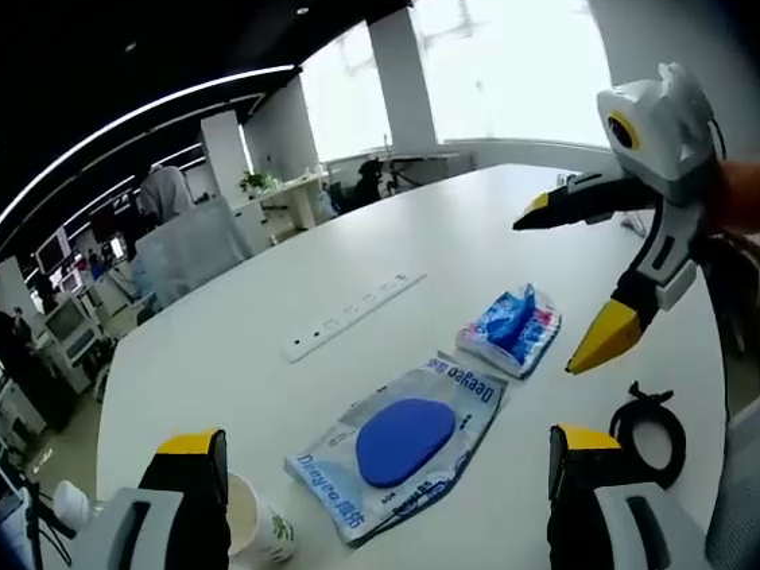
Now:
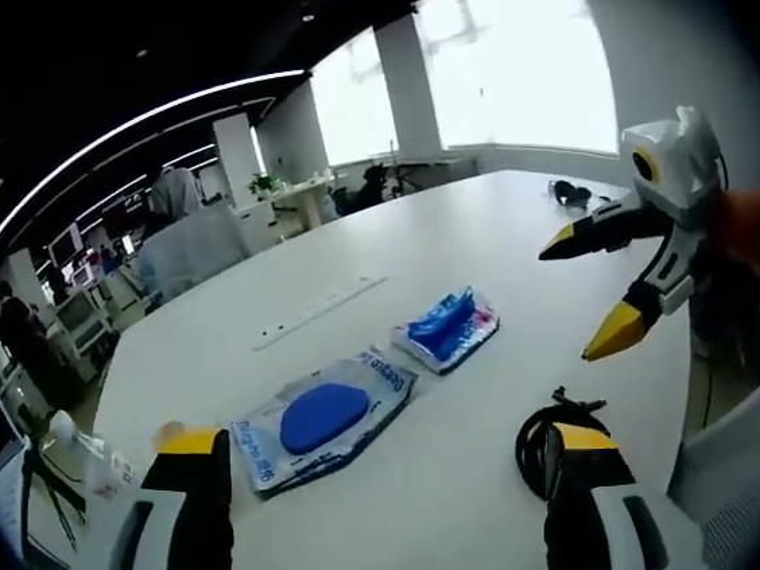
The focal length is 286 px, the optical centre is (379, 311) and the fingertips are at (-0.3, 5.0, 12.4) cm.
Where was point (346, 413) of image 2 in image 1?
[436, 432]
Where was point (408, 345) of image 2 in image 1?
[484, 350]
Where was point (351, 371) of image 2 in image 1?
[425, 383]
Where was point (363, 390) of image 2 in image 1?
[445, 404]
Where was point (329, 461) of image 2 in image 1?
[431, 491]
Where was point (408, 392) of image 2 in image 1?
[499, 402]
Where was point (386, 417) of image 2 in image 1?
[481, 432]
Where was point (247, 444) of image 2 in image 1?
[319, 484]
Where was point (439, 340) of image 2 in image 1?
[512, 342]
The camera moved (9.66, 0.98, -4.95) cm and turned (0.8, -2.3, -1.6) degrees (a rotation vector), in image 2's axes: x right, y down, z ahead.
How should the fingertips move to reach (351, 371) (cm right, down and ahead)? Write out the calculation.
Match in image 1: (425, 383)
Lens distortion: small
With the camera's turn undone = (425, 383) rotated by (-0.8, 2.3, 1.6) degrees = (435, 389)
Shift in x = 435 − 351 = 84 px
Pixels from centre = 435 − 379 = 56 px
Depth = (focal length × move right − pixels from centre × move ahead) / shift = (286 × 9.66 − 56 × (-4.95)) / 84 = (2762.76 − (-277.2)) / 84 = 3039.96 / 84 = 36.2 cm
Right of the camera ≈ -3.7 cm
Down from the camera ≈ 7.7 cm
From the fingertips = (right, down, depth) − fingertips = (-3.7, 7.7, 36.2) − (-0.3, 5.0, 12.4) = (-3.4, 2.7, 23.8) cm
If I closed now, would that point be between the fingertips? no
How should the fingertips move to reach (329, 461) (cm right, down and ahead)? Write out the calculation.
Match in image 1: (431, 491)
Lens distortion: too large to triangulate
Estimated depth ≈ 25.2 cm
Right of the camera ≈ -5.0 cm
Down from the camera ≈ 14.8 cm
From the fingertips = (right, down, depth) − fingertips = (-5.0, 14.8, 25.2) − (-0.3, 5.0, 12.4) = (-4.7, 9.8, 12.8) cm
If I closed now, would that point be between the fingertips? no
